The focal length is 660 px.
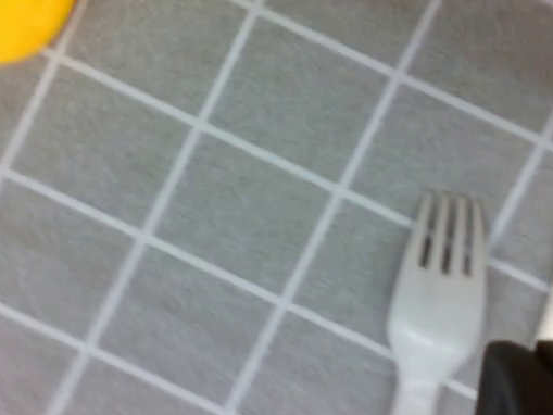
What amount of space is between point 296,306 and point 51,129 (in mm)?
93

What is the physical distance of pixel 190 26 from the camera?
0.660 feet

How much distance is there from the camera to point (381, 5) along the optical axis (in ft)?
0.660

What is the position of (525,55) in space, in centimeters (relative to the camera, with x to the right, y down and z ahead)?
(7.5, -4.6, 20.2)

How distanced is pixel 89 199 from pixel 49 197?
0.040ft

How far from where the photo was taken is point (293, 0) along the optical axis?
201mm

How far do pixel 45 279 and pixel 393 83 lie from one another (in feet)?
0.404

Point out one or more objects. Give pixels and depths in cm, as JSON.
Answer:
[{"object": "fork", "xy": [441, 287], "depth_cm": 20.5}]

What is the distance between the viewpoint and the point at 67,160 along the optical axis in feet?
0.666

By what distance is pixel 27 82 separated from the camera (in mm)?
202

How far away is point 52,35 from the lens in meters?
0.197

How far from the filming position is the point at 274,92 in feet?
0.664

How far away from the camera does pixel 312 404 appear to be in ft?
0.677

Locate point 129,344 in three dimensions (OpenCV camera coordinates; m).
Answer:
(-0.046, 0.043, 0.205)

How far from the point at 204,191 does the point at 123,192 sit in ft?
0.083
